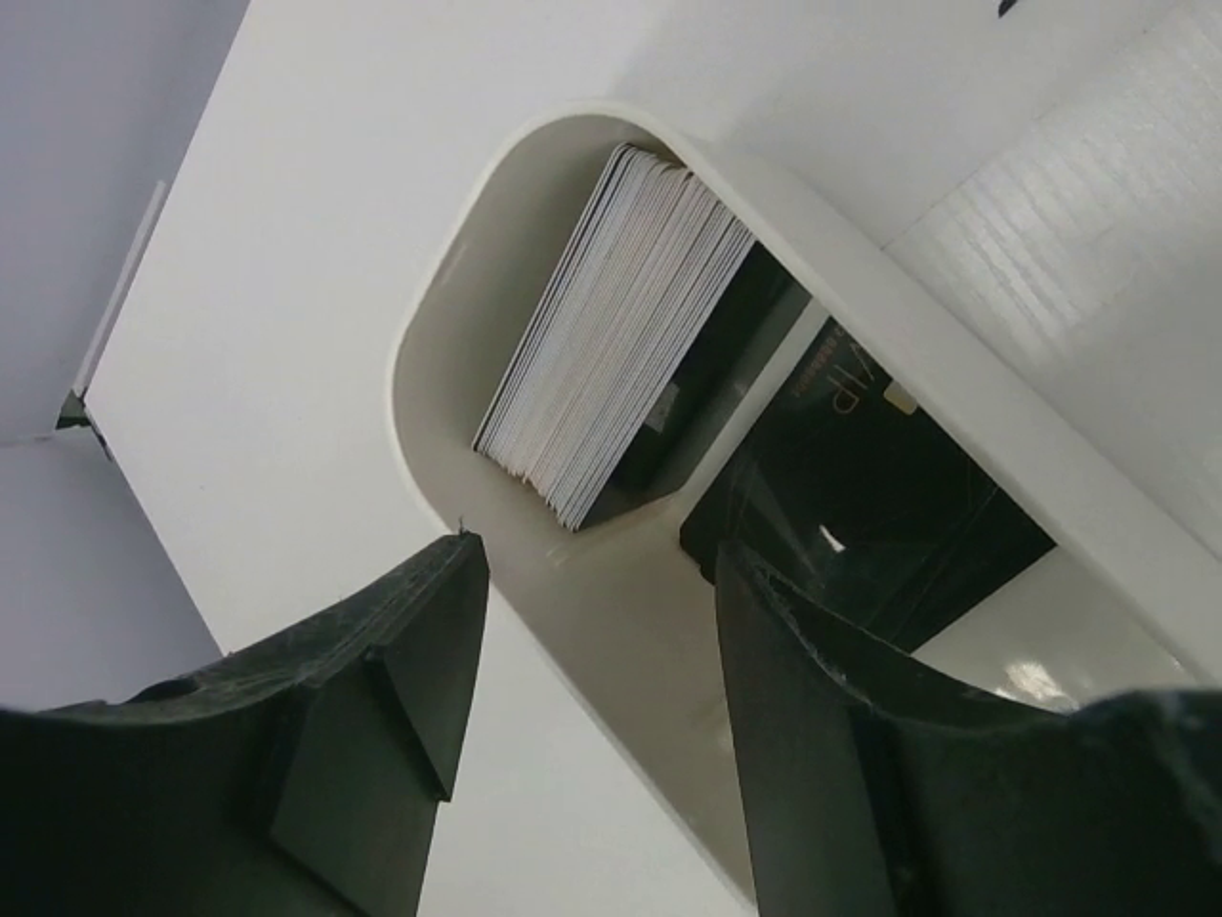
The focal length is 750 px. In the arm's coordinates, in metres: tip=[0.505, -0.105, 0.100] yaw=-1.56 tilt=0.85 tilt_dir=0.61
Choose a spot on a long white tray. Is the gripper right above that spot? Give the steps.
Long white tray: at (411, 363)
Spot straight below the gripper: (735, 465)
Gap right in the picture ~ -0.060 m
Gap up in the picture ~ 0.029 m
Picture right, in the arm's axes = (cos(yaw), sin(yaw)) = (cos(-1.56), sin(-1.56)) = (0.011, -1.000)
Picture up, in the arm's axes = (-sin(yaw), cos(yaw)) = (1.000, 0.011)
Move = gap right * picture right + gap up * picture up = -0.060 * (0.011, -1.000) + 0.029 * (1.000, 0.011) = (0.028, 0.060) m
Target = tip + move = (0.505, -0.105) + (0.028, 0.060) = (0.533, -0.045) m
Length of the move = sqrt(0.028**2 + 0.060**2) = 0.066 m
Lined up (within 0.02 m)? 0.066 >= 0.02, so no
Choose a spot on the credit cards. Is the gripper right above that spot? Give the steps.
Credit cards: at (621, 325)
Spot straight below the gripper: (735, 465)
Gap right in the picture ~ -0.013 m
Gap up in the picture ~ 0.039 m
Picture right, in the arm's axes = (cos(yaw), sin(yaw)) = (cos(-1.56), sin(-1.56)) = (0.011, -1.000)
Picture up, in the arm's axes = (-sin(yaw), cos(yaw)) = (1.000, 0.011)
Move = gap right * picture right + gap up * picture up = -0.013 * (0.011, -1.000) + 0.039 * (1.000, 0.011) = (0.039, 0.013) m
Target = tip + move = (0.505, -0.105) + (0.039, 0.013) = (0.544, -0.092) m
Length of the move = sqrt(0.039**2 + 0.013**2) = 0.041 m
Lined up (within 0.02 m)? 0.041 >= 0.02, so no
